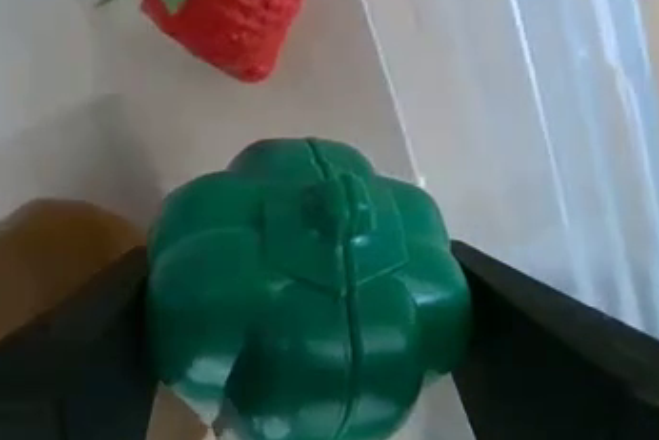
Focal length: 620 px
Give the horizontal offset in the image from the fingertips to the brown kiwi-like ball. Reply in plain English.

Something like 5.2 cm to the left.

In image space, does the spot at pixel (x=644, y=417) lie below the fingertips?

Yes.

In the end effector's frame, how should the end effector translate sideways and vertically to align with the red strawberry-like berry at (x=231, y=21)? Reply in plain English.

Move the gripper 1.4 cm to the left and 4.0 cm up.

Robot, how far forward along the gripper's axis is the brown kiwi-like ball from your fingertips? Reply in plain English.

It's 1.4 cm.

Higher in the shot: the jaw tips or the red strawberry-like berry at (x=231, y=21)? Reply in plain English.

In the shot, the red strawberry-like berry at (x=231, y=21) appears higher than the jaw tips.

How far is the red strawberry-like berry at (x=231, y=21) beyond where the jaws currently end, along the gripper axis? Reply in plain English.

Approx. 2.0 cm.

